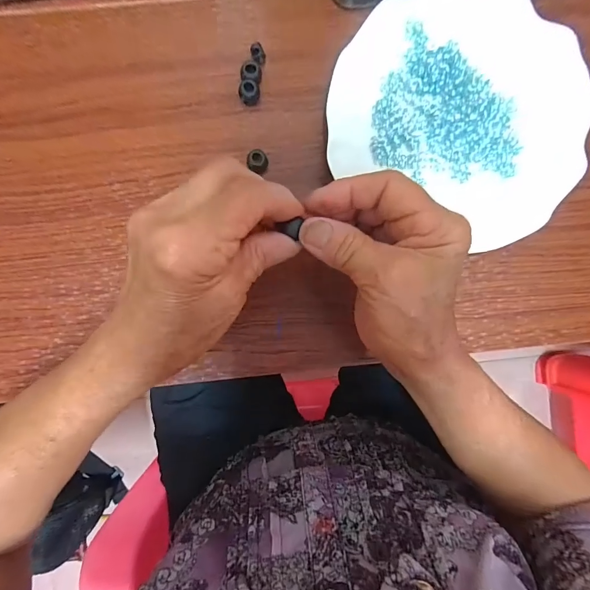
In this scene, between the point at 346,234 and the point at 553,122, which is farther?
the point at 553,122

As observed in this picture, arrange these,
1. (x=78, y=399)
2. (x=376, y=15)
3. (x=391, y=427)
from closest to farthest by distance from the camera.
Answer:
(x=78, y=399)
(x=376, y=15)
(x=391, y=427)

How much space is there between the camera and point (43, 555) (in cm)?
37.0

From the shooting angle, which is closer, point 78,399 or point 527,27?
point 78,399

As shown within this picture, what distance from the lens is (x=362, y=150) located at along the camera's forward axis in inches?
10.67

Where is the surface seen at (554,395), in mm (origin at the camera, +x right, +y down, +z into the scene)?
(590, 234, 797)

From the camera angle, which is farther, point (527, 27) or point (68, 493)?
point (68, 493)

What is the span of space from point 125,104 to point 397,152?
208 millimetres

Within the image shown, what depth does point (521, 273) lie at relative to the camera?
11.45 inches

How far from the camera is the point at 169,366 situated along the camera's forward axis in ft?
0.559

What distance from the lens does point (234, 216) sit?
15.4cm

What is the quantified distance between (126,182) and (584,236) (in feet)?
1.180

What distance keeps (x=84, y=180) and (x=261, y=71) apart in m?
0.158

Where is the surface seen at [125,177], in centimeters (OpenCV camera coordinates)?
(-12.8, -8.6, 26.9)

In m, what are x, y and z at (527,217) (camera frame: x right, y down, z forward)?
(0.168, -0.054, 0.265)

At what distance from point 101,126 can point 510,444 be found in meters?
0.373

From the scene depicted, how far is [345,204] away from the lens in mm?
198

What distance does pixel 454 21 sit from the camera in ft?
0.898

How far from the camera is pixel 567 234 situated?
0.292m

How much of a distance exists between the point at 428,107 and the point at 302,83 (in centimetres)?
9.7

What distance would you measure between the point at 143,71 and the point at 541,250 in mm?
339

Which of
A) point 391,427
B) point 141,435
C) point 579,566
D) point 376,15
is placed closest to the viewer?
point 579,566

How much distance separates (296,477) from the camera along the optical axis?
0.268 m
